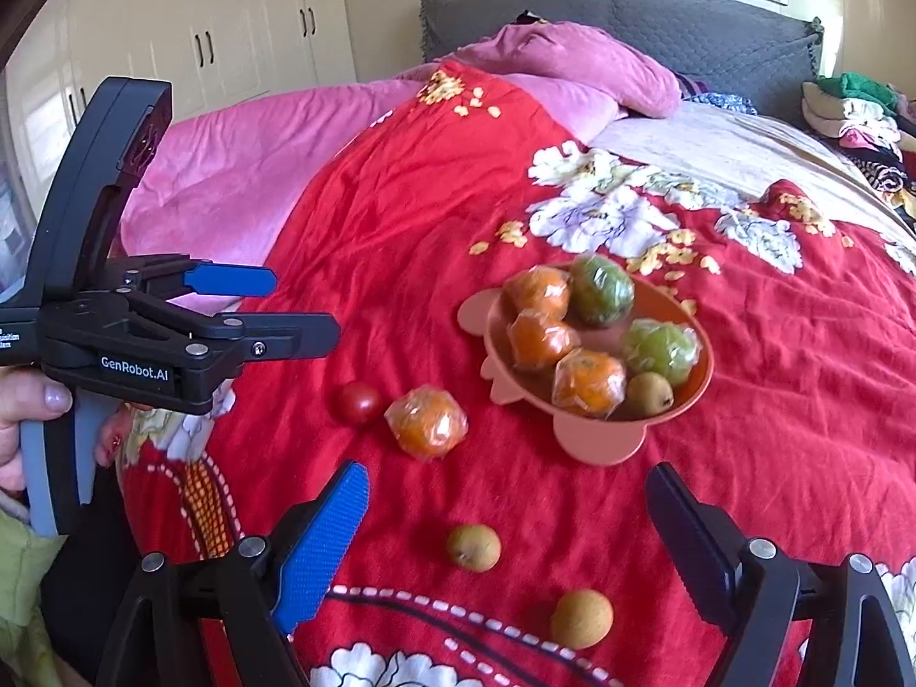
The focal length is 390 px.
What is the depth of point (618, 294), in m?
0.25
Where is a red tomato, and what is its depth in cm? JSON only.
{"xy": [359, 403], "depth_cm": 21.7}
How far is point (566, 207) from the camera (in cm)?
39.5
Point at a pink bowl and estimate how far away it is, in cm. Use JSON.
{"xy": [683, 402], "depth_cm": 19.8}
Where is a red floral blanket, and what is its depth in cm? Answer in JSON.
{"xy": [830, 403], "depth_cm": 19.2}
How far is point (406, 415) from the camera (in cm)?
19.8
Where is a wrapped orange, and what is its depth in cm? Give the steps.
Location: (426, 422)
Edge pixels: (407, 393), (447, 453)
Span in the image = √((447 - 407)² + (453 - 393)²) = 72 px
Physical span ≈ 3.8 cm
Distance = focal length × physical span / span in the image = 390 × 3.8 / 72 = 20.6 cm
